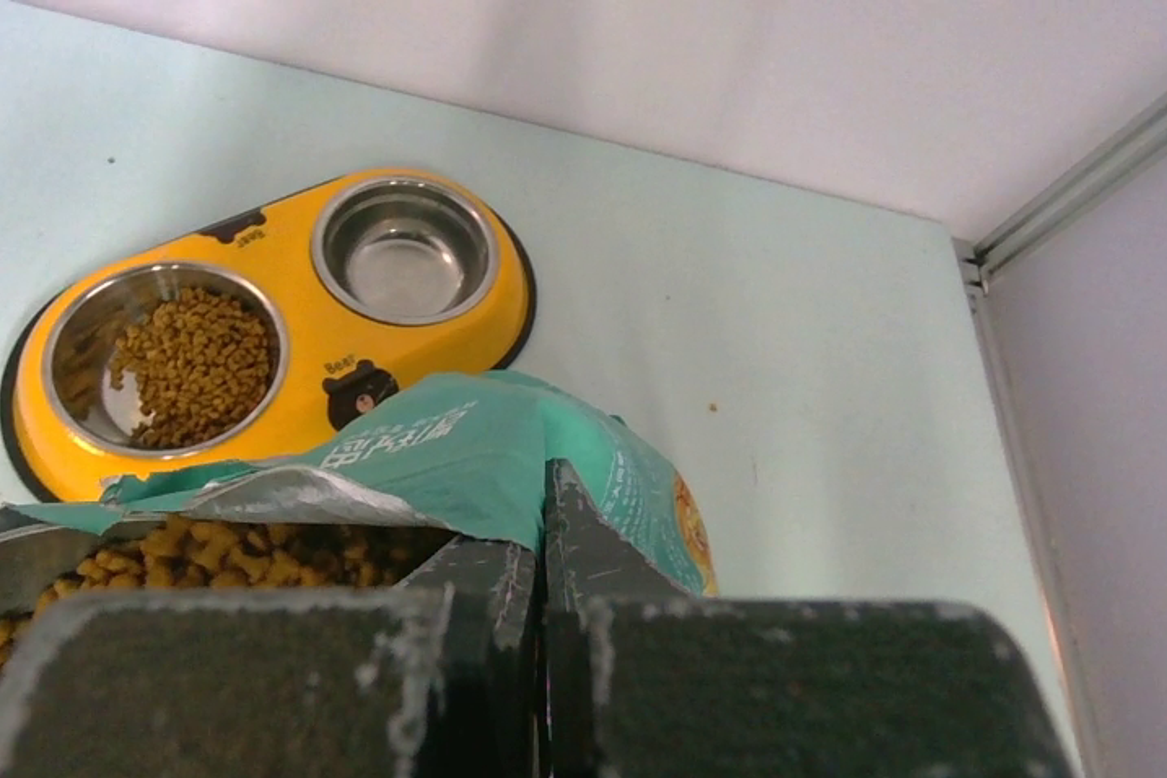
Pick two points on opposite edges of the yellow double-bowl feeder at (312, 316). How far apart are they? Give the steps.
Physical size ≈ 36.4 cm
Edges: (3, 436), (515, 238)
Size in the image = sqrt((515 - 3)^2 + (436 - 238)^2) = 549 px
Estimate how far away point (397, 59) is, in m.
0.61
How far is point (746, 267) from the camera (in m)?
0.64
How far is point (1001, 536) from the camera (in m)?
0.57
